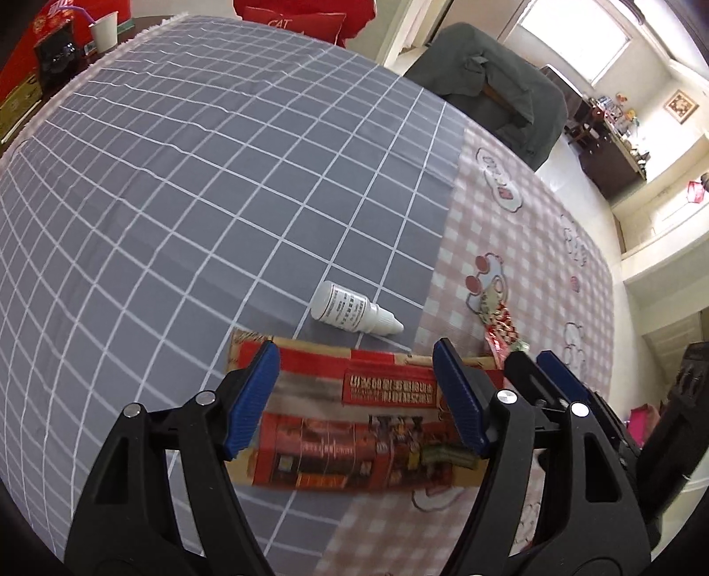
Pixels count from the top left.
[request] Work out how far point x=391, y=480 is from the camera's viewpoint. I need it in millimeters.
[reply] 128
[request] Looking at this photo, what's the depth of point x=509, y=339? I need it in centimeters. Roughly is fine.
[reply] 19
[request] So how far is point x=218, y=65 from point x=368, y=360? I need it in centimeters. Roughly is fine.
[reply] 38
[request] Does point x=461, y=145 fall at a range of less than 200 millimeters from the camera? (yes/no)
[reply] no
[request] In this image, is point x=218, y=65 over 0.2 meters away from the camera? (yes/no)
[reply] yes
